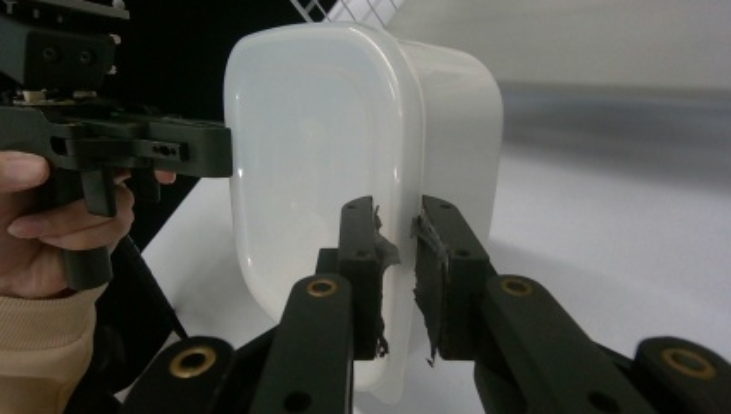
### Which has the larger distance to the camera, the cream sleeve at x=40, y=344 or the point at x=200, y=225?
The point at x=200, y=225

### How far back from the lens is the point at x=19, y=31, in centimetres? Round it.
18 centimetres

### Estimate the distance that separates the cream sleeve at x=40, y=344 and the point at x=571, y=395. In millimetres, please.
314 millimetres

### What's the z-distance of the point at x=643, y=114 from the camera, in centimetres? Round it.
21 centimetres

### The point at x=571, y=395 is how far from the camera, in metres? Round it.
0.05 metres

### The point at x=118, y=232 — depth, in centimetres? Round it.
22 centimetres

